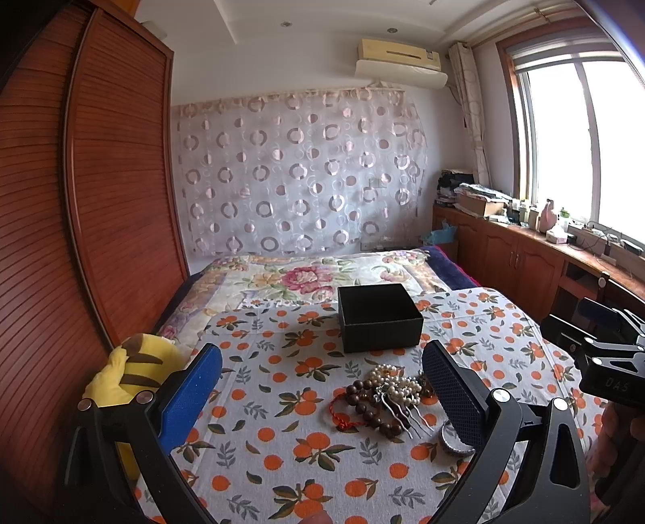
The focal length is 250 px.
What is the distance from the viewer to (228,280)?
1.235 meters

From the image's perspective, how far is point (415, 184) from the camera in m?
2.111

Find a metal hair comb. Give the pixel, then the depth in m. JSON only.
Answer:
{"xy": [398, 391], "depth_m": 0.277}

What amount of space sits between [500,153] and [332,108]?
153.9cm

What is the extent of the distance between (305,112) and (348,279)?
60.73 inches

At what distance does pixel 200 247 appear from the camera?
2.150m

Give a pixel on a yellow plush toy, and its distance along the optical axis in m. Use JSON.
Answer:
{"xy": [129, 371], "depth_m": 0.400}

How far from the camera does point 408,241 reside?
90.16 inches

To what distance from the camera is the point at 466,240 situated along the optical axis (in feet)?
5.878

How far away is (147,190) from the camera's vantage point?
34.93 inches

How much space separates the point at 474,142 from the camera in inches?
66.43

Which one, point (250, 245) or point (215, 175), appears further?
point (250, 245)

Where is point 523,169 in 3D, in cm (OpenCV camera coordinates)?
(164.0, -85.5, 139.1)

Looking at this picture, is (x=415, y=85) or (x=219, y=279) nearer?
(x=219, y=279)

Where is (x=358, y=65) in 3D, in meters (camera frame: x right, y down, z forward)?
(0.308, -1.735, 1.511)

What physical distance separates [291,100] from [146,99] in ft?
4.470

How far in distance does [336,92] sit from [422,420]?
2.330 m

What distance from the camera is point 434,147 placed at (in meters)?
2.006

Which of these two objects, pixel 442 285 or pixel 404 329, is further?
pixel 442 285
